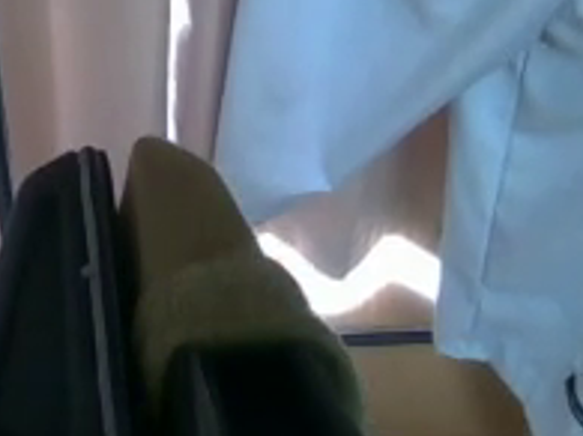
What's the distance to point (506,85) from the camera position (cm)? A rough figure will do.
about 89cm

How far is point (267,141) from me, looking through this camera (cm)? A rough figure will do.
about 103cm

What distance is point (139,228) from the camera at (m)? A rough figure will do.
about 0.11m

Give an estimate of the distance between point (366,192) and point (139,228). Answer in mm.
about 1145mm

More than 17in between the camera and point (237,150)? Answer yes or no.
yes

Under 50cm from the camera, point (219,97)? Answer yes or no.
no

